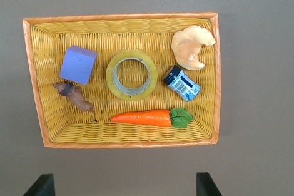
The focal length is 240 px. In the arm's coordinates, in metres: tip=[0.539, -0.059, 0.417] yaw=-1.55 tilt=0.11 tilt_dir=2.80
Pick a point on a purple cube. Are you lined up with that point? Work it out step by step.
Purple cube: at (77, 65)
Spot straight below the gripper: (142, 76)
Error right in the picture: about -0.131 m
Error up in the picture: about 0.035 m
Picture right, in the arm's axes = (cos(yaw), sin(yaw)) = (cos(-1.55), sin(-1.55)) = (0.021, -1.000)
Picture up, in the arm's axes = (-sin(yaw), cos(yaw)) = (1.000, 0.021)
Move = error right * picture right + error up * picture up = -0.131 * (0.021, -1.000) + 0.035 * (1.000, 0.021) = (0.032, 0.132) m
New position = tip + move = (0.539, -0.059) + (0.032, 0.132) = (0.571, 0.073) m
Distance to move = sqrt(0.032^2 + 0.132^2) = 0.136 m
Lined up (within 0.02 m)? 0.136 >= 0.02, so no
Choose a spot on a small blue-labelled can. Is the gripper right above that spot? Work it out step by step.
Small blue-labelled can: at (182, 82)
Spot straight below the gripper: (142, 76)
Error right in the picture: about 0.088 m
Error up in the picture: about -0.008 m
Picture right, in the arm's axes = (cos(yaw), sin(yaw)) = (cos(-1.55), sin(-1.55)) = (0.021, -1.000)
Picture up, in the arm's axes = (-sin(yaw), cos(yaw)) = (1.000, 0.021)
Move = error right * picture right + error up * picture up = 0.088 * (0.021, -1.000) + (-0.008) * (1.000, 0.021) = (-0.006, -0.088) m
New position = tip + move = (0.539, -0.059) + (-0.006, -0.088) = (0.533, -0.147) m
Distance to move = sqrt((-0.006)^2 + (-0.088)^2) = 0.088 m
Lined up (within 0.02 m)? 0.088 >= 0.02, so no
